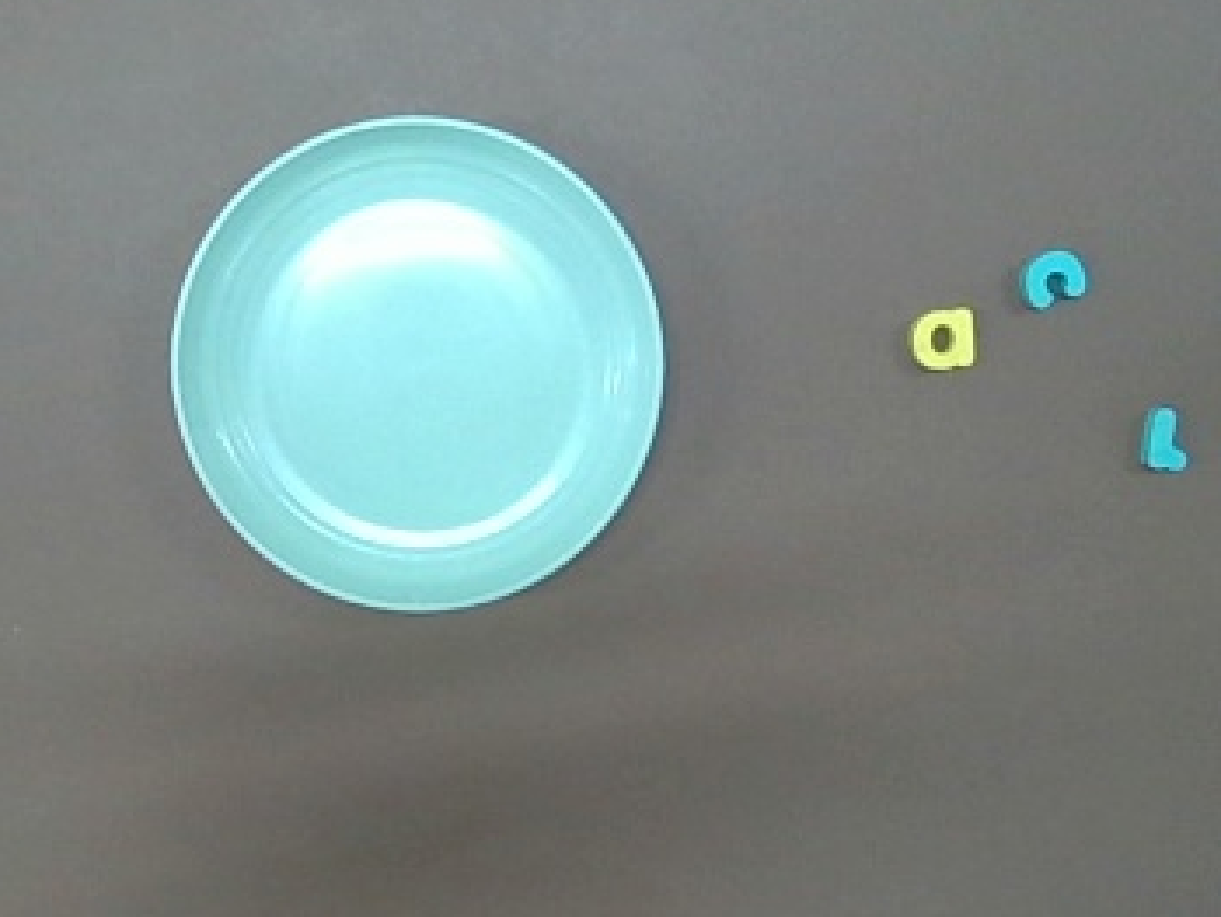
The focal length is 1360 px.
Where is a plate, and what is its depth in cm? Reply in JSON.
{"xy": [416, 332], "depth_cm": 56.0}
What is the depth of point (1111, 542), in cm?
57.7
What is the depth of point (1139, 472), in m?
0.57
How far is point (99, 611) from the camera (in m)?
0.58
